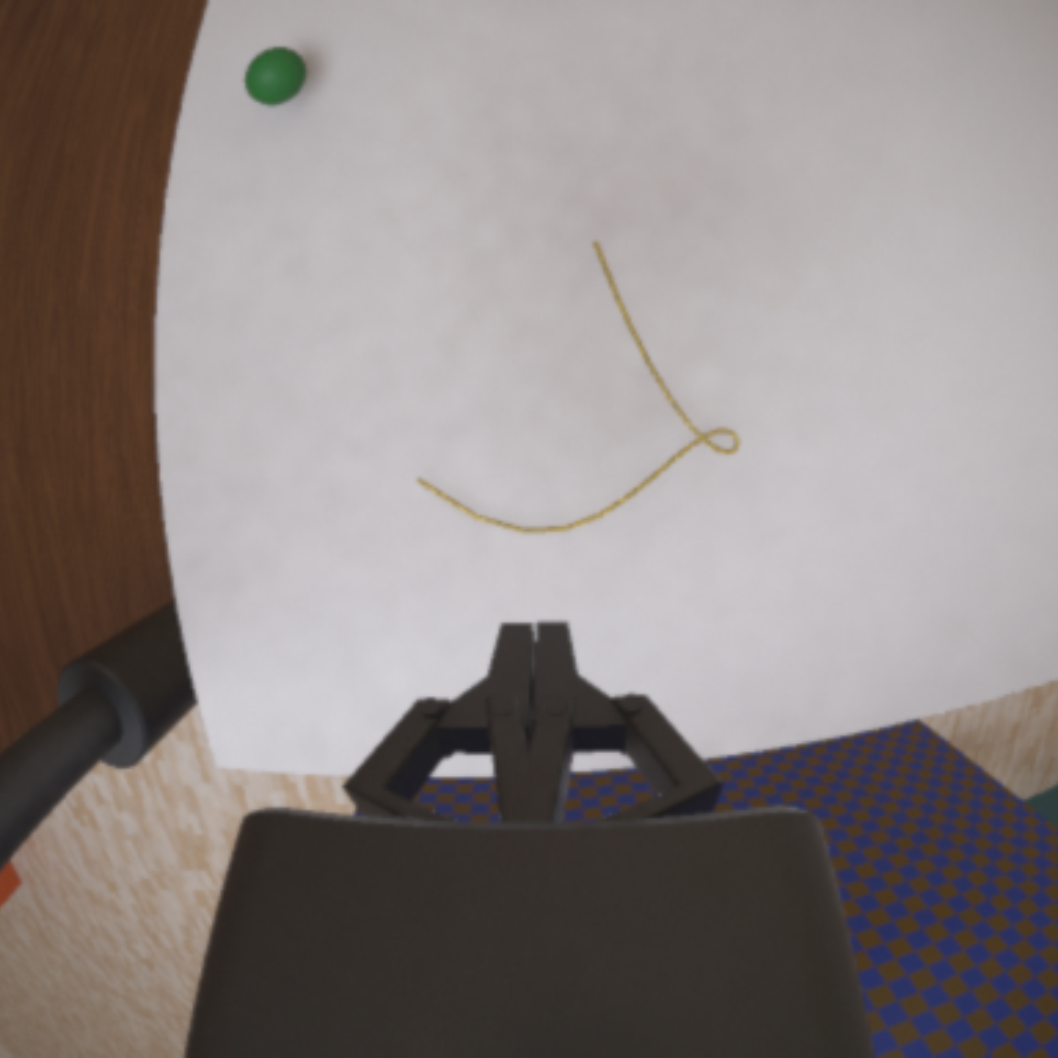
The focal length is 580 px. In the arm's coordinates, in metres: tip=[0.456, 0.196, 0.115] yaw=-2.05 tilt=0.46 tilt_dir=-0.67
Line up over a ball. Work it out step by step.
Ball: pixel (274, 75)
Going straight down, the gripper lands at: (523, 513)
Offset right in the picture ≈ -0.142 m
Offset up in the picture ≈ 0.272 m
Picture right, in the arm's axes = (cos(yaw), sin(yaw)) = (cos(-2.05), sin(-2.05)) = (-0.461, -0.887)
Picture up, in the arm's axes = (-sin(yaw), cos(yaw)) = (0.887, -0.461)
Move = offset right · picture right + offset up · picture up = -0.142 · (-0.461, -0.887) + 0.272 · (0.887, -0.461) = (0.307, 0.001) m
Goal = tip + move = (0.456, 0.196) + (0.307, 0.001) = (0.763, 0.197) m
Length of the move = √(0.307² + 0.001²) = 0.307 m
Lined up before the move (within 0.02 m)? 0.307 ≥ 0.02, so no
